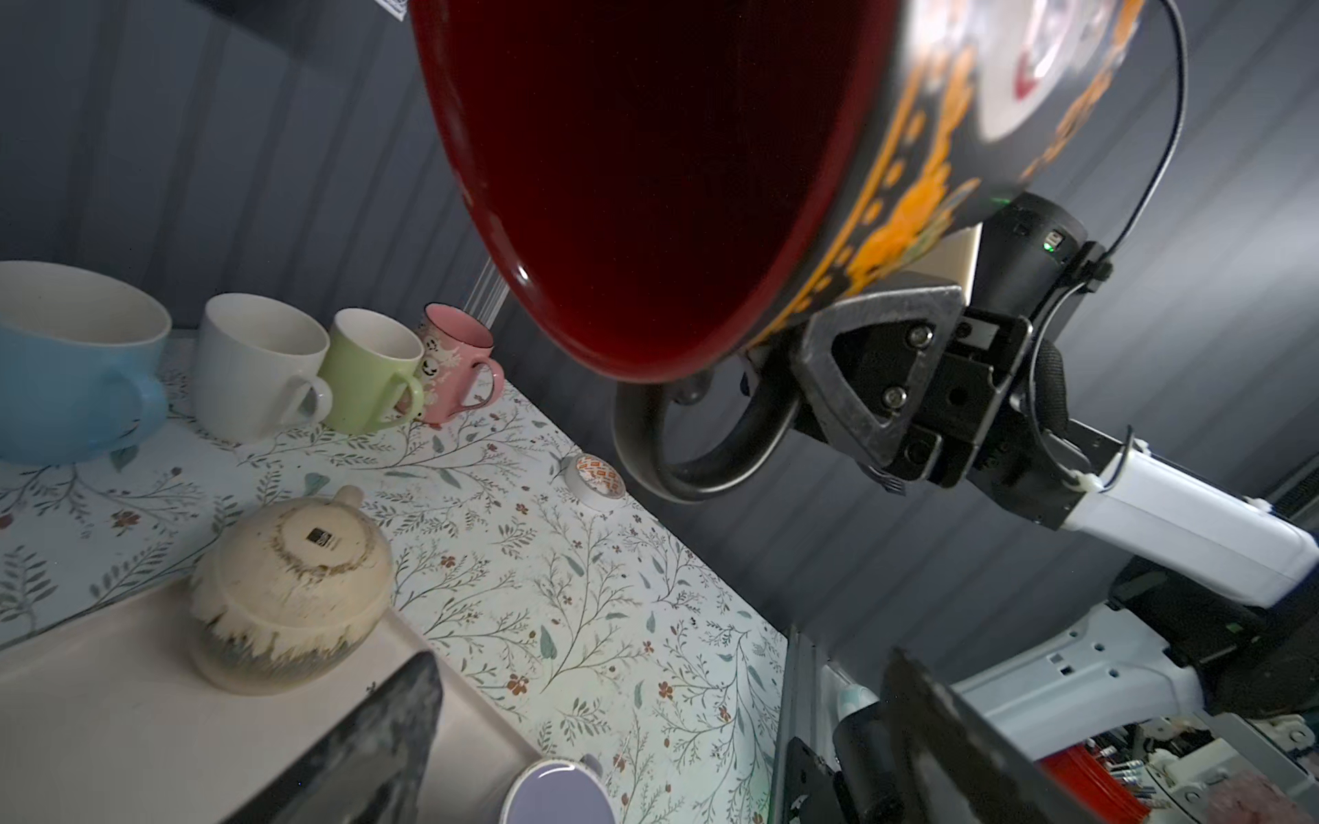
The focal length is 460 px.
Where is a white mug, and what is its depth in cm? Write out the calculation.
Pixel: (258, 390)
Endpoints: (261, 296), (261, 439)
Span in the image = 439 - 296 = 143 px
Real span: about 11.8 cm
Distance from the camera = focal length * real span / span in the image = 460 * 11.8 / 143 = 38.0 cm
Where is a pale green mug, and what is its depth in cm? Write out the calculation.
Pixel: (373, 356)
Endpoints: (370, 311), (372, 431)
Span in the image = sqrt((372 - 370)^2 + (431 - 311)^2) = 120 px
Real span: about 12.0 cm
Distance from the camera = focal length * real span / span in the image = 460 * 12.0 / 120 = 46.0 cm
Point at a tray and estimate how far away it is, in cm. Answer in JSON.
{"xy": [126, 739], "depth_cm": 23.5}
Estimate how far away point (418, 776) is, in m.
0.086
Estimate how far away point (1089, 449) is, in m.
0.258
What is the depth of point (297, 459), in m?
0.430
